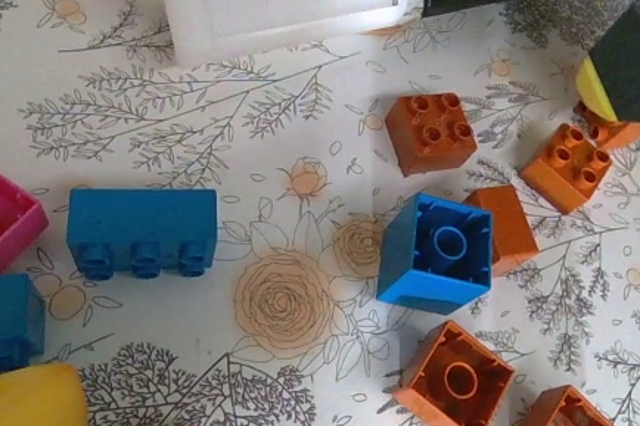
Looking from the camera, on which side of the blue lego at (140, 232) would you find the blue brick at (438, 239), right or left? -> right
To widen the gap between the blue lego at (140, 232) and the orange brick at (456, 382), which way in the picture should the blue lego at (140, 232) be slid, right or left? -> left
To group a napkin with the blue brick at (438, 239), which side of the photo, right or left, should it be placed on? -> right
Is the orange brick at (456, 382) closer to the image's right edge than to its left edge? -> yes
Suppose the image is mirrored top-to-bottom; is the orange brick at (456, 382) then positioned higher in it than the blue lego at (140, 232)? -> yes
